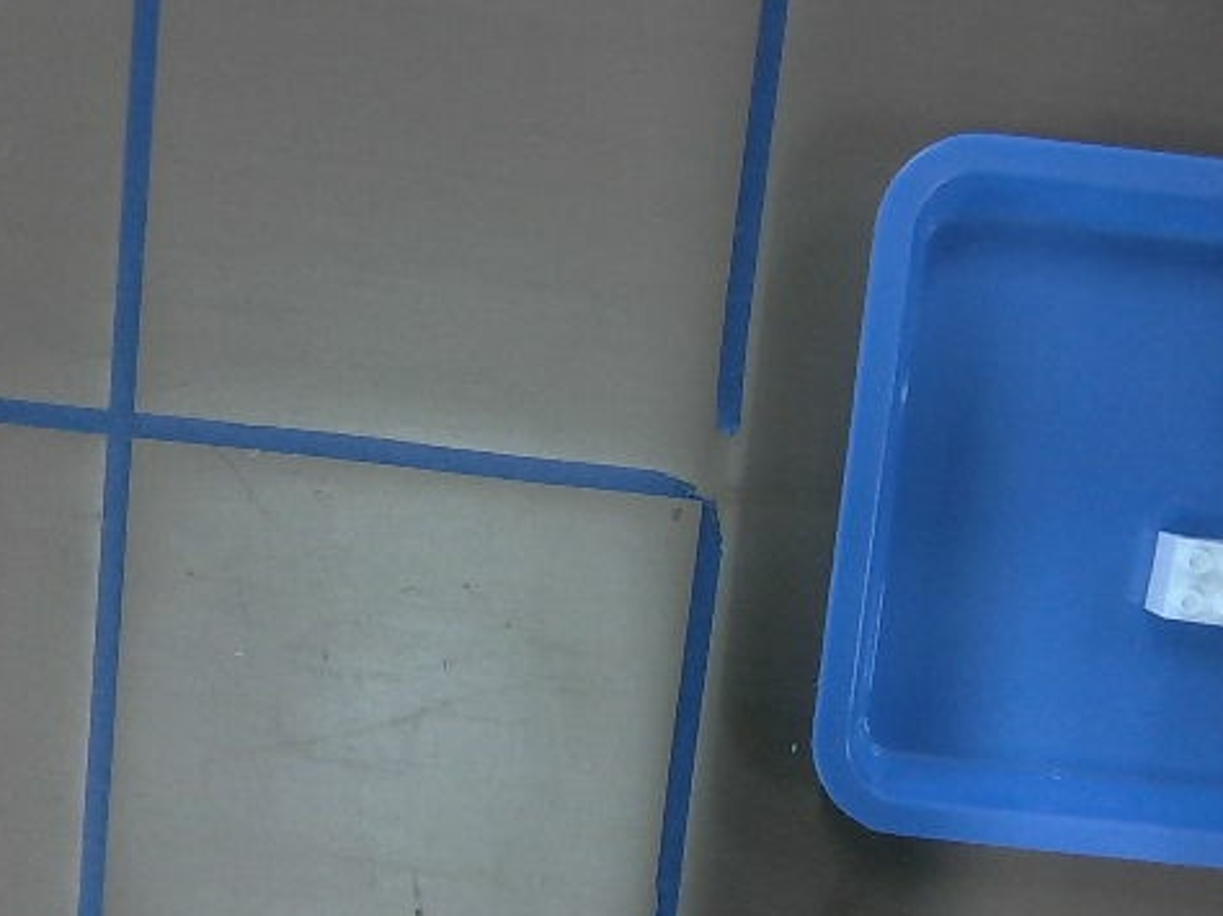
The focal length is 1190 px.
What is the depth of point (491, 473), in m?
0.48
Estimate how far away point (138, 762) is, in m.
0.50
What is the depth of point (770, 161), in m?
0.47
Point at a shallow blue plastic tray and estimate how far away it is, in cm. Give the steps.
Position in the image: (1123, 344)
Endpoints: (1148, 857), (1222, 162)
Span in pixels = sqrt((1222 - 1148)**2 + (857 - 162)**2) = 699 px
True span ~ 26.5 cm
Distance = focal length * true span / span in pixels = 1190 * 26.5 / 699 = 45.1 cm
